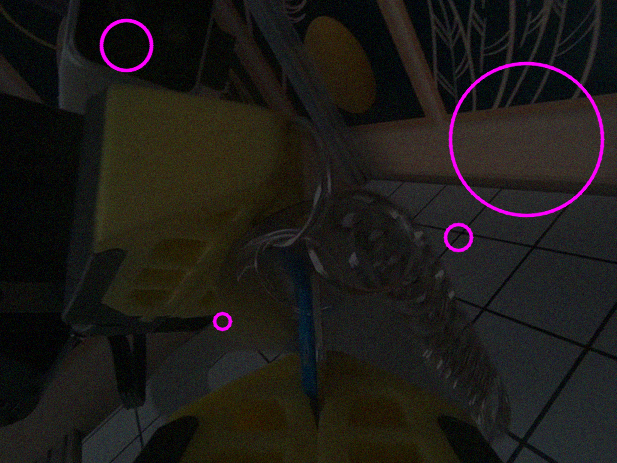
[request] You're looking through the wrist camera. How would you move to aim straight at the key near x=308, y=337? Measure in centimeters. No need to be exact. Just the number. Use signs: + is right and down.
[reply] [+0, -2]
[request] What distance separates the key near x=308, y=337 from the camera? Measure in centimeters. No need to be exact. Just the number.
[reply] 8
